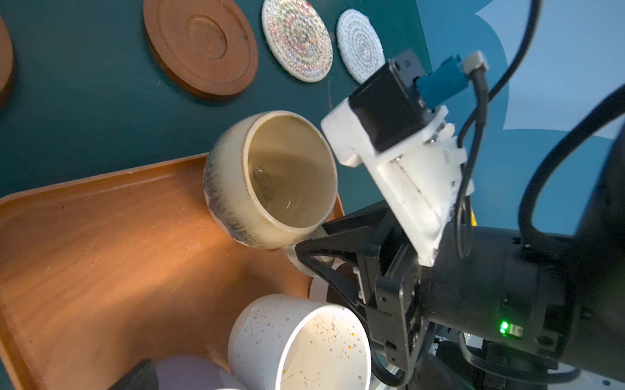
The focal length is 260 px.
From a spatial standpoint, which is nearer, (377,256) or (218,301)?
(377,256)

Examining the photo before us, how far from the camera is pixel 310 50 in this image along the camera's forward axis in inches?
13.45

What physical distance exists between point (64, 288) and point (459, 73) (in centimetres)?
24.9

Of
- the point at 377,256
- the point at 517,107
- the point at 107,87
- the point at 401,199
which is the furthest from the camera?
the point at 517,107

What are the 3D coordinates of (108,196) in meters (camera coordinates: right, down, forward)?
(-0.153, 0.001, 0.180)

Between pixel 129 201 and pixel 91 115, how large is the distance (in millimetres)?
66

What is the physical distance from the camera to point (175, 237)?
206mm

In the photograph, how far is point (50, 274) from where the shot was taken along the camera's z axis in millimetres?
152

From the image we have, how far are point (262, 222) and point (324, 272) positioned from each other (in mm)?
73

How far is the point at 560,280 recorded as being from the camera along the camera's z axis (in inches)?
4.93

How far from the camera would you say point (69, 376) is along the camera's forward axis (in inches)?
5.86

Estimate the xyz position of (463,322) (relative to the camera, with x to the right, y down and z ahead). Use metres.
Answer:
(0.078, 0.062, 0.139)

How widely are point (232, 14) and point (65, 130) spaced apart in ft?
0.60

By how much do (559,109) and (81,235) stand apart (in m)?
0.70

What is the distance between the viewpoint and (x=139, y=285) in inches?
7.21

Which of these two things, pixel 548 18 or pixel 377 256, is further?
pixel 548 18

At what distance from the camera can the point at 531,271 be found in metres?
0.13

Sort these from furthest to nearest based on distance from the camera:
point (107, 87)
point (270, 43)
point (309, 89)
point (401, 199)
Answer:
1. point (309, 89)
2. point (270, 43)
3. point (107, 87)
4. point (401, 199)

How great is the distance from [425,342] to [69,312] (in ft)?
0.76

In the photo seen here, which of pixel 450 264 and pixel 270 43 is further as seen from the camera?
pixel 270 43

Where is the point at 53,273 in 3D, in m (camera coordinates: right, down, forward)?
(-0.173, 0.048, 0.153)

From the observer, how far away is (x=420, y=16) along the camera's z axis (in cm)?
58.2

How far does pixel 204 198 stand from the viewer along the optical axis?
22.7 cm
